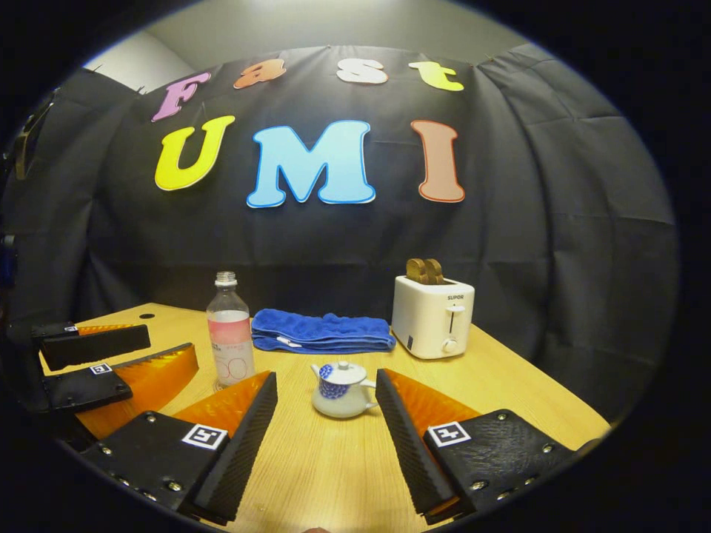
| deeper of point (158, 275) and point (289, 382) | point (158, 275) |
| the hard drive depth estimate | hard drive not visible |
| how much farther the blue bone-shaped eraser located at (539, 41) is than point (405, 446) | not in this picture |
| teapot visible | yes |
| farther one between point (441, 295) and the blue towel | the blue towel |
